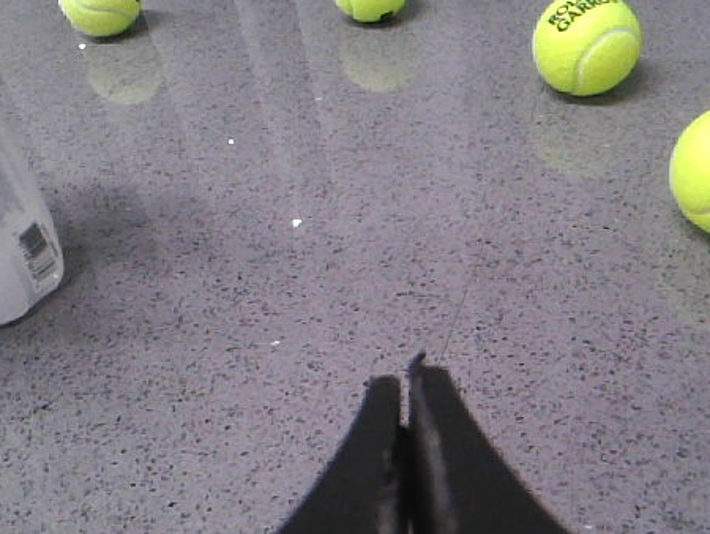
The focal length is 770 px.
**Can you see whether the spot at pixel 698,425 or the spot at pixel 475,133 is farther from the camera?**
The spot at pixel 475,133

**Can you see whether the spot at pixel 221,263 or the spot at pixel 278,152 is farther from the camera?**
The spot at pixel 278,152

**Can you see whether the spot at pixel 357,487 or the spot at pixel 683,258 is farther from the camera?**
The spot at pixel 683,258

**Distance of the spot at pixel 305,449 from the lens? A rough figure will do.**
31 centimetres

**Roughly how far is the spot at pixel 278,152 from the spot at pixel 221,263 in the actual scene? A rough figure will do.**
11 centimetres

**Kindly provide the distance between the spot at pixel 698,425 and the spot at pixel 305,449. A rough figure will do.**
15 centimetres

